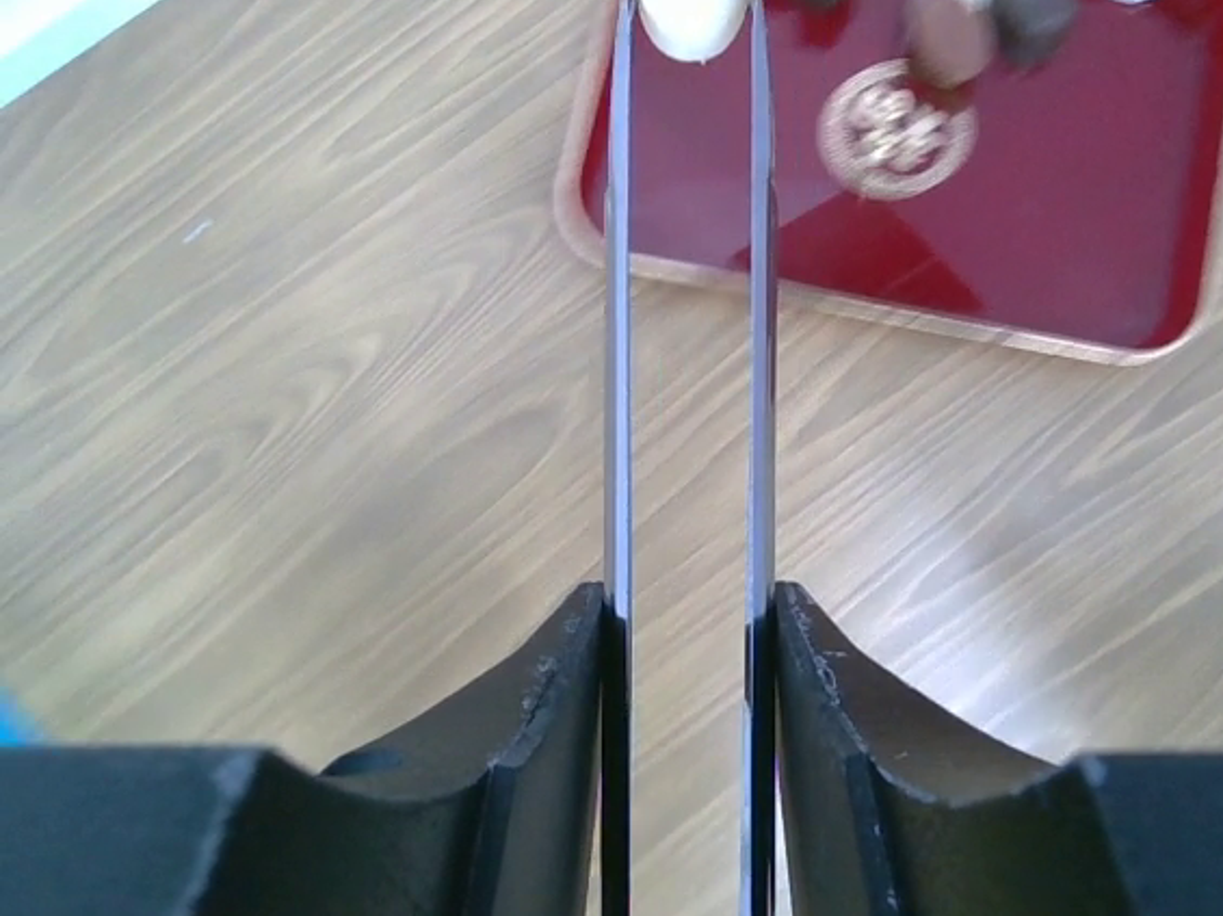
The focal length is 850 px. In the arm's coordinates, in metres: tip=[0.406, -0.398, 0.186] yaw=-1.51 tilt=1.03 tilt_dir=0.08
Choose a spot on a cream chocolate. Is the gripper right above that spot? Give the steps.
Cream chocolate: at (693, 11)
Where the gripper would land: (716, 618)
Gap right in the image ≈ 0.001 m
Gap up in the image ≈ 0.123 m
Image right, in the arm's axes = (cos(yaw), sin(yaw)) = (cos(-1.51), sin(-1.51)) = (0.061, -0.998)
Image up, in the arm's axes = (-sin(yaw), cos(yaw)) = (0.998, 0.061)
Move = gap right × image right + gap up × image up = 0.001 × (0.061, -0.998) + 0.123 × (0.998, 0.061) = (0.123, 0.007) m
Target = tip + move = (0.406, -0.398) + (0.123, 0.007) = (0.529, -0.391) m
Distance to move = √(0.123² + 0.007²) = 0.123 m
Lined up (within 0.02 m)? 0.123 ≥ 0.02, so no
